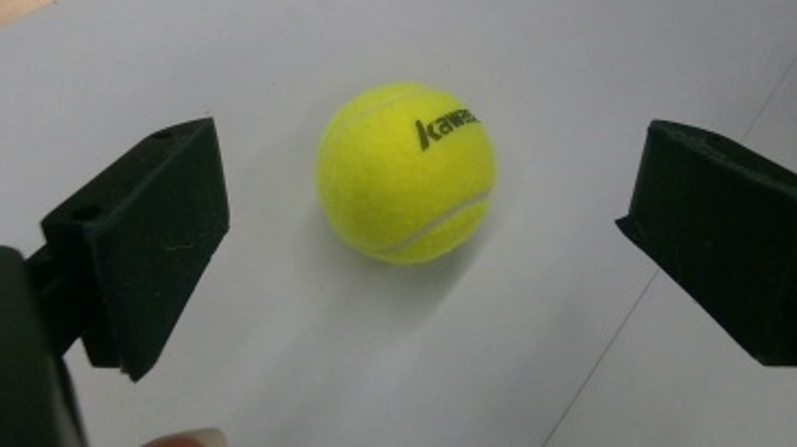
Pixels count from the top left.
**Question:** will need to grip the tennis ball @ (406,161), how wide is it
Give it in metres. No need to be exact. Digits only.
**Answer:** 0.06

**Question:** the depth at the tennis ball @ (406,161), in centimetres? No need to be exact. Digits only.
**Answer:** 15

